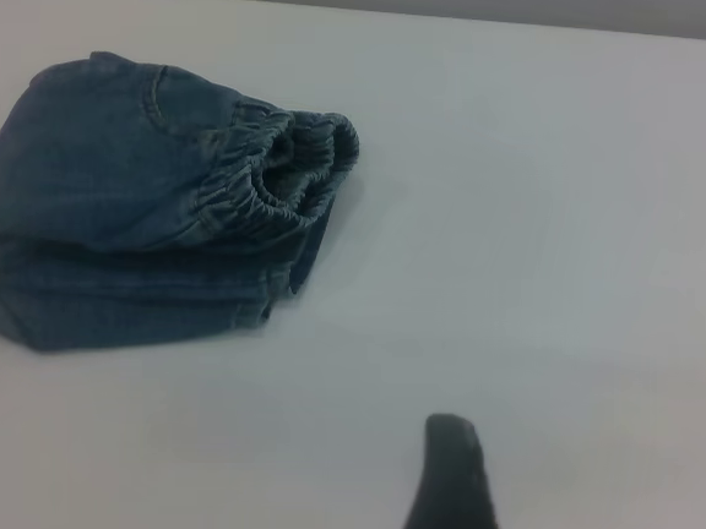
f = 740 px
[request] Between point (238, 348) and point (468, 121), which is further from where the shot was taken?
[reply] point (468, 121)
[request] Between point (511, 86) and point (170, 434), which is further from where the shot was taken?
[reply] point (511, 86)
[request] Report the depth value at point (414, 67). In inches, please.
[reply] 27.3in
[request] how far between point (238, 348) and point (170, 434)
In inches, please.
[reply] 2.8in
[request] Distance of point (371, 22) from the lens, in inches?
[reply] 29.1in
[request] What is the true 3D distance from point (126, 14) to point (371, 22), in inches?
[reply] 9.7in
